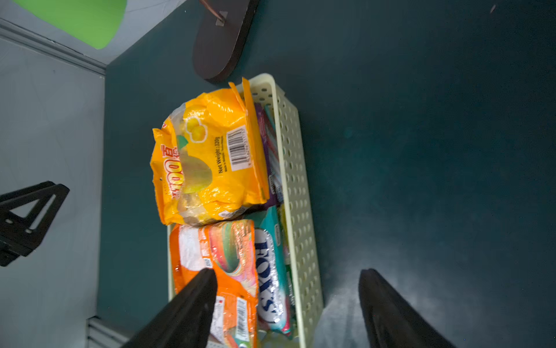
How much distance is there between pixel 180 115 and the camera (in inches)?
9.19

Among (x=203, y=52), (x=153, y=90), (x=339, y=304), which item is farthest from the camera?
(x=153, y=90)

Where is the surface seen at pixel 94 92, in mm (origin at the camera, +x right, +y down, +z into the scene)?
(-610, -232, 624)

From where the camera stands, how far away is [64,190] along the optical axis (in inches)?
11.17

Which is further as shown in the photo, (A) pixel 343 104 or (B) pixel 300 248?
(A) pixel 343 104

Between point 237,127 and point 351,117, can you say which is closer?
point 237,127

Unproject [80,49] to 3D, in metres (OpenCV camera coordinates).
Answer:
(-0.628, -0.343, 0.598)

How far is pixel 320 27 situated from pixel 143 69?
52.2 centimetres

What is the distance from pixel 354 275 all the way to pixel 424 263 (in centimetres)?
7.7

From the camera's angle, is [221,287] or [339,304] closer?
[221,287]

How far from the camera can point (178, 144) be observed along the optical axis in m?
0.229

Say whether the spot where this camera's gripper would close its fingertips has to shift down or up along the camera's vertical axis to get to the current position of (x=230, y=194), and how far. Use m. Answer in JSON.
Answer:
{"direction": "up", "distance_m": 0.027}

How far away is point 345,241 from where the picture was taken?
9.84 inches

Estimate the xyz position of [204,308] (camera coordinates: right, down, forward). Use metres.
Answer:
(-0.035, 0.056, 0.084)

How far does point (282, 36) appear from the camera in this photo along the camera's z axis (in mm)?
326

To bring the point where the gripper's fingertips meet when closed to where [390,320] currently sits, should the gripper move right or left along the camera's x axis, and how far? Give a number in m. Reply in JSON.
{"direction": "right", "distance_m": 0.037}

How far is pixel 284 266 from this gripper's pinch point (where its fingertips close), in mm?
142

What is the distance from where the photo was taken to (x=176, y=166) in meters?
0.257

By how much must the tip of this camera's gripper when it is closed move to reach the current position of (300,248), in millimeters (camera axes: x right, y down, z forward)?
(18, 31, 120)

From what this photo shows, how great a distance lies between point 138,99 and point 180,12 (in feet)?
0.791

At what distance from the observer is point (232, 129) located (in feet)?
0.688

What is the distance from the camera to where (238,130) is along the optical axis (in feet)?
0.686

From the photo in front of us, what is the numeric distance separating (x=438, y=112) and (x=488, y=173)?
0.074m

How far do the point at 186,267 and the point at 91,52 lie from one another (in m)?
0.769

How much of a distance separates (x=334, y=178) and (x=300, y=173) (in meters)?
0.050

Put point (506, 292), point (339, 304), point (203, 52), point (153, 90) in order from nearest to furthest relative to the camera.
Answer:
point (506, 292), point (339, 304), point (203, 52), point (153, 90)

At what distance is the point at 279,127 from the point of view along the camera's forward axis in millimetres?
214
